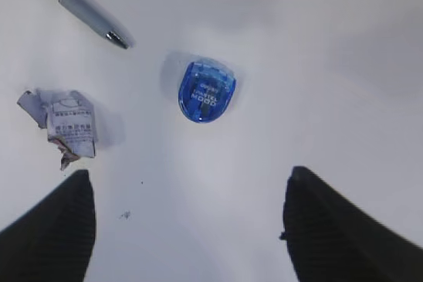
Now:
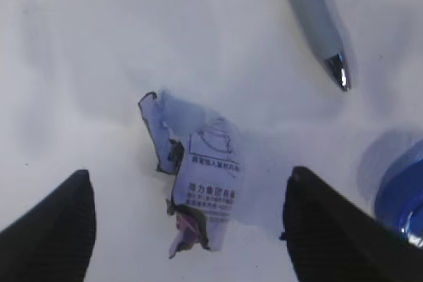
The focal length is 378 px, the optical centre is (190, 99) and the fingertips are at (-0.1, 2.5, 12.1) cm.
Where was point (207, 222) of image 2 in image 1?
[69, 140]
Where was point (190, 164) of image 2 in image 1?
[54, 117]
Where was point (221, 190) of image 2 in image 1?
[79, 125]
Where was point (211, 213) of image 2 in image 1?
[75, 138]
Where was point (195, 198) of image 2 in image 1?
[61, 133]
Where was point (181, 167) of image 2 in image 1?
[47, 120]
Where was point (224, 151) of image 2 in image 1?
[76, 106]
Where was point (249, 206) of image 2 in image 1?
[110, 133]
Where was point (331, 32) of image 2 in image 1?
[100, 21]
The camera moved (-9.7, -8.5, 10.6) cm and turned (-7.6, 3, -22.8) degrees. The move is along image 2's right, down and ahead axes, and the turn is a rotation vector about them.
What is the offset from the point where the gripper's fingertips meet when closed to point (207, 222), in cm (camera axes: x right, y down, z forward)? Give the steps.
Same point in image 1: (69, 140)
Lens distortion: small
Corrected for the turn = (69, 140) rotated by (7.6, -3, 22.8) degrees = (50, 36)
Disparity in y = 36 - 222 = -186 px
Pixels from centre = 36 - 99 = -63 px
Depth = (focal length * move down - pixels from centre * move ahead) / disparity = (378 * (-8.5) - (-63) * 10.6) / (-186) = (-3213 - (-667.8)) / (-186) = -2545.2 / (-186) = 13.7 cm
Right of the camera = (x - centre x) * depth / focal length = (207 - 190) * 13.7 / 378 = 0.6 cm
Down from the camera = (y - centre y) * depth / focal length = (222 - 99) * 13.7 / 378 = 4.5 cm
From the fingertips = (right, down, depth) - fingertips = (0.6, 4.5, 13.7) - (-0.1, 2.5, 12.1) = (0.7, 2.0, 1.6) cm
Between the fingers? no
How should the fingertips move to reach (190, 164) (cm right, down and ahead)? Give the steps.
Same point in image 1: (54, 117)
Lens distortion: small
Corrected for the turn = (54, 117) rotated by (7.6, -3, 22.8) degrees = (44, 8)
Disparity in y = 8 - 164 = -156 px
Pixels from centre = 8 - 99 = -91 px
Depth = (focal length * move down - pixels from centre * move ahead) / disparity = (378 * (-8.5) - (-91) * 10.6) / (-156) = (-3213 - (-964.6)) / (-156) = -2248.4 / (-156) = 14.4 cm
Right of the camera = (x - centre x) * depth / focal length = (190 - 190) * 14.4 / 378 = 0.0 cm
Down from the camera = (y - centre y) * depth / focal length = (164 - 99) * 14.4 / 378 = 2.5 cm
From the fingertips = (right, down, depth) - fingertips = (0.0, 2.5, 14.4) - (-0.1, 2.5, 12.1) = (0.1, 0.0, 2.3) cm
Between the fingers? no
